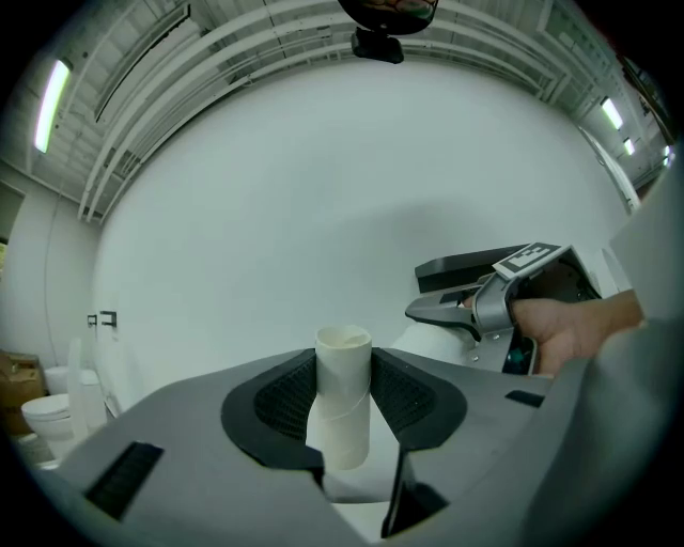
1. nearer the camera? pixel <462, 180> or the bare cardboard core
bare cardboard core
